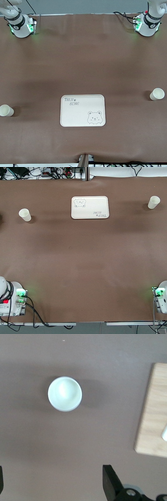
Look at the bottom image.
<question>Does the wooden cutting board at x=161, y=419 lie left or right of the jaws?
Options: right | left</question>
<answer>right</answer>
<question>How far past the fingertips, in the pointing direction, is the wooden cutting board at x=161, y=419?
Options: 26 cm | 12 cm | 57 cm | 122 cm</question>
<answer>26 cm</answer>
